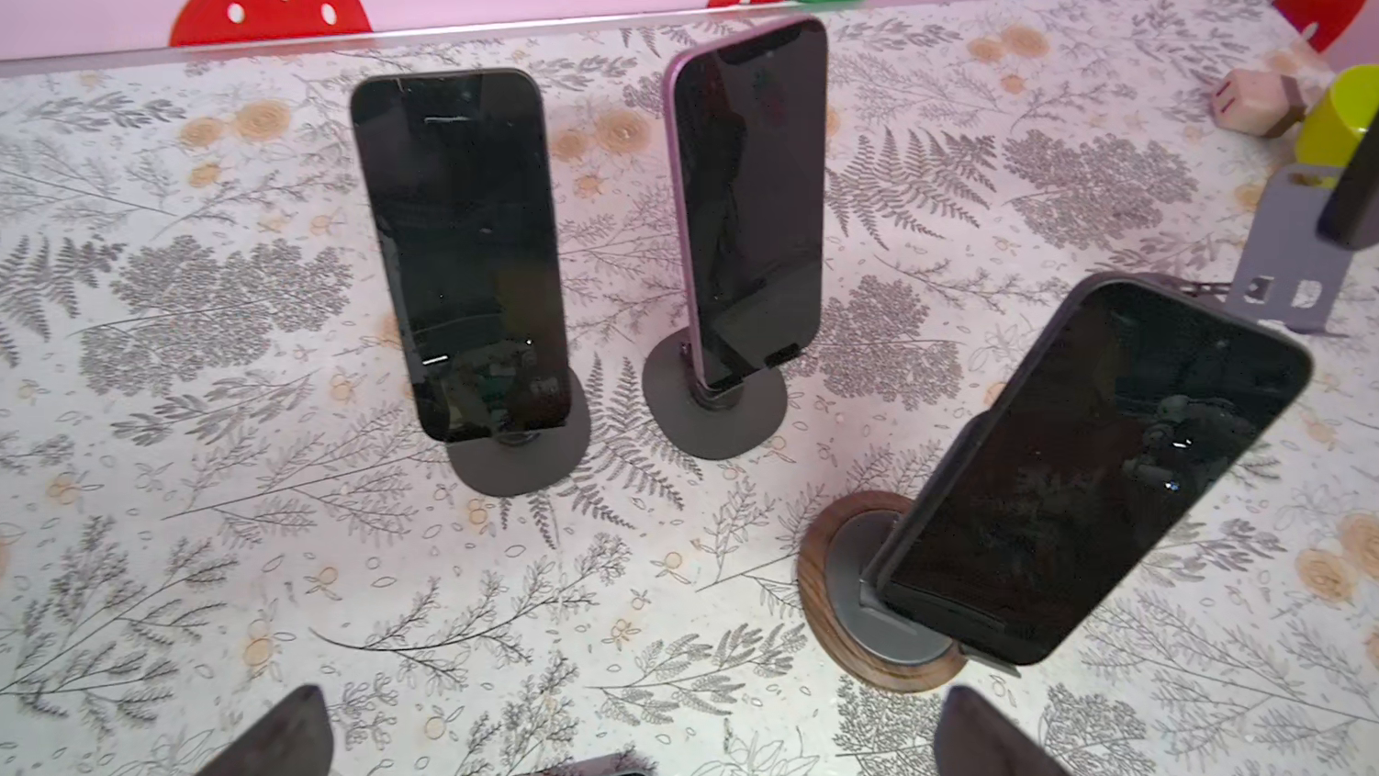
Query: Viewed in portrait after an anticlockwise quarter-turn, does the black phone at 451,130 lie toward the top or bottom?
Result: bottom
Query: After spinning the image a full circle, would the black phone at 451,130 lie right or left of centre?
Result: left
